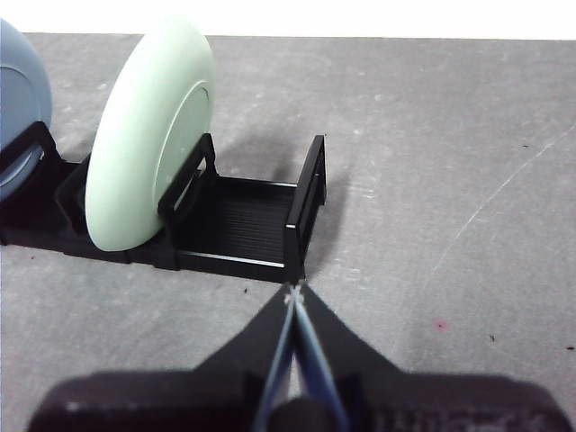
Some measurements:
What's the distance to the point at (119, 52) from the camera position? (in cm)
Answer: Approximately 71.9 centimetres.
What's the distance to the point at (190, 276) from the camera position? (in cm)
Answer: Approximately 36.3 centimetres.
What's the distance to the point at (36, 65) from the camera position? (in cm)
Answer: Approximately 40.4 centimetres.
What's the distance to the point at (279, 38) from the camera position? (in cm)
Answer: Approximately 71.3 centimetres.
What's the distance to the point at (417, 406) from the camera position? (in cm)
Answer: Approximately 5.3 centimetres.
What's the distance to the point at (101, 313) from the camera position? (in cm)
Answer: Approximately 34.3 centimetres.
